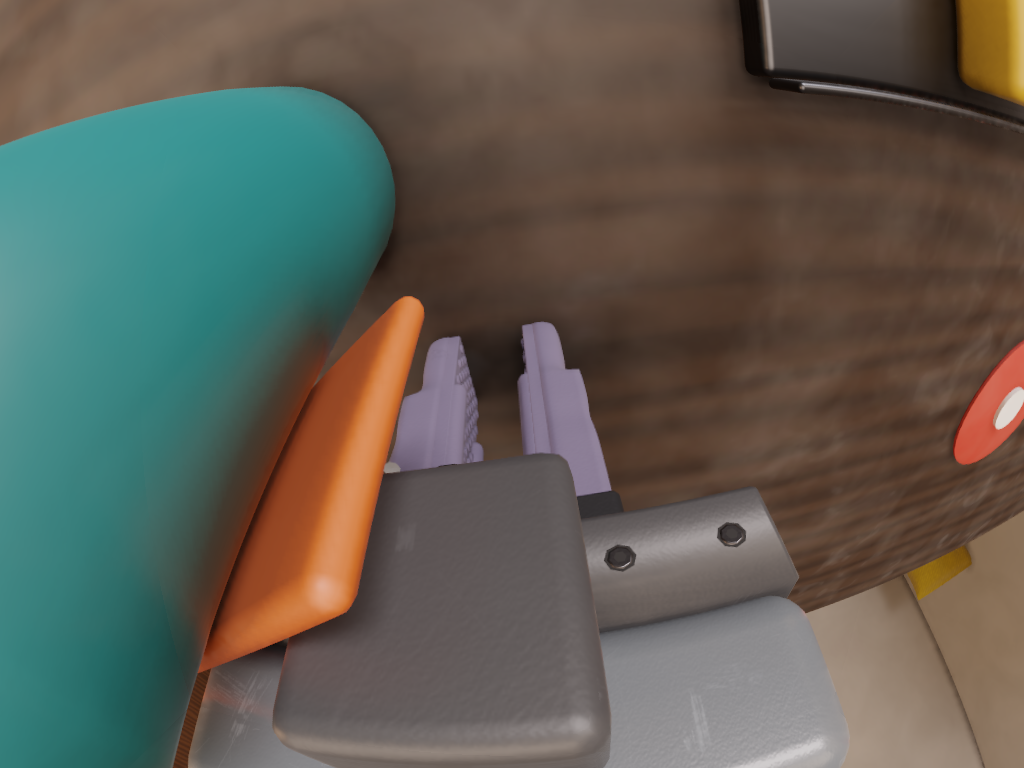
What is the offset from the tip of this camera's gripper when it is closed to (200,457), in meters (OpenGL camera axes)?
(-0.023, -0.013, 0.122)

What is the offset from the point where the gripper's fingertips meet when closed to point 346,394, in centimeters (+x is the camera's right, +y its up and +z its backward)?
(-1.5, -0.7, 10.4)

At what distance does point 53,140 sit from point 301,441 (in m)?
0.049

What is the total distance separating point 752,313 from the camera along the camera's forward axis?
14.9cm

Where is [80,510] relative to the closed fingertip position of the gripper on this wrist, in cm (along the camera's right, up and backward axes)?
(-2.4, -1.5, 13.7)

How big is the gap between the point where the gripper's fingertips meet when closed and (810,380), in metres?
0.128

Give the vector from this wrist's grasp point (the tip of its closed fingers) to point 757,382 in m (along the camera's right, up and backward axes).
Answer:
(0.100, -0.006, -0.010)

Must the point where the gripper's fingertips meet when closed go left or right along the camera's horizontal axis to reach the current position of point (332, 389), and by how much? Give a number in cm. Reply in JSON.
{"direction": "left", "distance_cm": 2.0}

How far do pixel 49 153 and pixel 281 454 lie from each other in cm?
5.1

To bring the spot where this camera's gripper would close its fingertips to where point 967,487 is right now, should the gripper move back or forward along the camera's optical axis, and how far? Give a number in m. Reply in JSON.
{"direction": "forward", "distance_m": 0.082}

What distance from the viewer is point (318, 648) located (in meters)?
0.038

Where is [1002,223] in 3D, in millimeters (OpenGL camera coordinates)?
(220, 72, -121)

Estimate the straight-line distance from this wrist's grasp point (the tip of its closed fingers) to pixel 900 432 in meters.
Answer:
0.218

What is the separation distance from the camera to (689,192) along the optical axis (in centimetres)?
12.4

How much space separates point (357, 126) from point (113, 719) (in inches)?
4.56

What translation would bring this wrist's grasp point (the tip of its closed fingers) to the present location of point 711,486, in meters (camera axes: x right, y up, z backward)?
(0.097, -0.054, -0.045)

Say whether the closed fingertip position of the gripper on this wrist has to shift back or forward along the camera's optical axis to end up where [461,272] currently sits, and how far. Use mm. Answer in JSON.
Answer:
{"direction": "back", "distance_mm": 20}

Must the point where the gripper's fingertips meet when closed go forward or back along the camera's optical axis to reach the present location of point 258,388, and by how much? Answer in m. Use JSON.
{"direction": "back", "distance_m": 0.110}

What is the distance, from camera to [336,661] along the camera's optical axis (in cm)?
3.7

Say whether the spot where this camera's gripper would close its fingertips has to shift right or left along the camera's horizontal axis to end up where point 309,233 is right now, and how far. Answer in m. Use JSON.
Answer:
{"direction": "left", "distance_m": 0.025}
